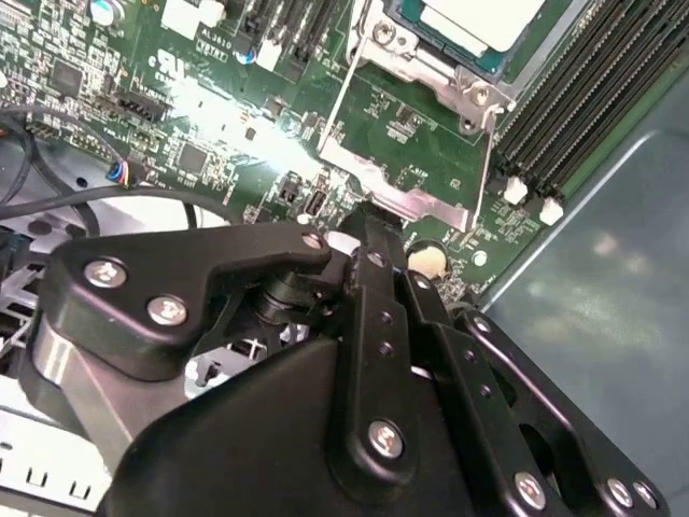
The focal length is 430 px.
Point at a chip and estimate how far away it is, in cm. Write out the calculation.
Position in the image: (66, 80)
Edges: (52, 74), (79, 83)
Apparent span = sqrt((79 - 52)**2 + (83 - 74)**2) = 28 px
True span ~ 1.1 cm
Distance from the camera = focal length * true span / apparent span = 430 * 1.1 / 28 = 16.9 cm
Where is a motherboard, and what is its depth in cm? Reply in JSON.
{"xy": [465, 115], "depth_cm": 17.9}
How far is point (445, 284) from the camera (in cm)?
22.8
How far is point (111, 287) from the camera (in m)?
0.07
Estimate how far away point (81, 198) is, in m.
0.19
